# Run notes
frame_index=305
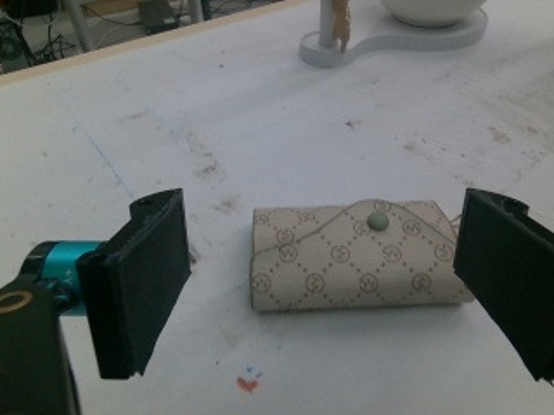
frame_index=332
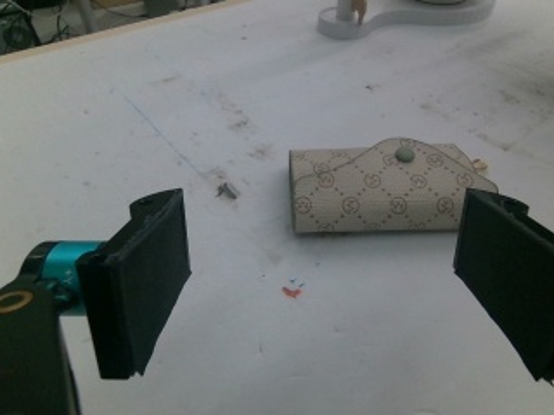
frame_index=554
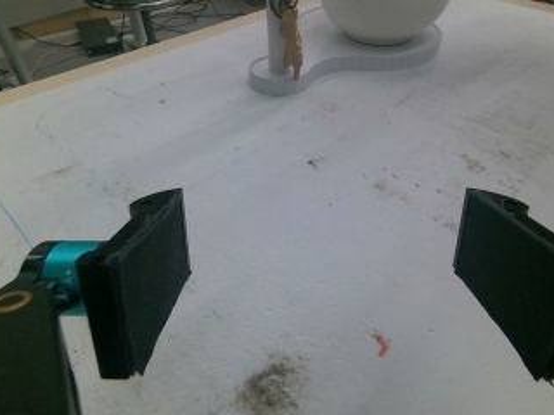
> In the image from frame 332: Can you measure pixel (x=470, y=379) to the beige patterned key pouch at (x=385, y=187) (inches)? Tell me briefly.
Around 4 inches, point to point.
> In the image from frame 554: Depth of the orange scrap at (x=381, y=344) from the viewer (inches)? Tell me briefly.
7 inches or so.
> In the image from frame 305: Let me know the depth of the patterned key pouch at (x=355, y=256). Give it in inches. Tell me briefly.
Approximately 7 inches.
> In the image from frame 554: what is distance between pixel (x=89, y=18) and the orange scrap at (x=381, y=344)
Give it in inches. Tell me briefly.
Just about 102 inches.
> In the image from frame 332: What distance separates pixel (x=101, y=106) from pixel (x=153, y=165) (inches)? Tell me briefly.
I'd say 4 inches.
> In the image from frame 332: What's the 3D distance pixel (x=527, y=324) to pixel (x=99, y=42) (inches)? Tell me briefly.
That's roughly 17 inches.
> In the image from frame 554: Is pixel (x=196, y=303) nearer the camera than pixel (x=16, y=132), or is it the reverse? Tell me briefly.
The nearer one is pixel (x=196, y=303).
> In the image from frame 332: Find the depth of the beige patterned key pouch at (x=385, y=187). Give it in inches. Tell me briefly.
It's about 8 inches away.
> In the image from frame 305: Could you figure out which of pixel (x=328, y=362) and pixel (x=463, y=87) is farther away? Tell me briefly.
The farther one is pixel (x=463, y=87).
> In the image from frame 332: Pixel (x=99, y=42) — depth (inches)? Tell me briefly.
Depth: 15 inches.
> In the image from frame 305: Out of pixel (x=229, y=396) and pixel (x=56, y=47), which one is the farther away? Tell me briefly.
It would be pixel (x=56, y=47).
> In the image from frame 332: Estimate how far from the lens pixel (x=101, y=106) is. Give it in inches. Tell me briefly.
It's roughly 12 inches from the lens.
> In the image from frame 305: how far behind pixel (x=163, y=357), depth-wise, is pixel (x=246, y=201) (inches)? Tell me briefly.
3 inches, approximately.
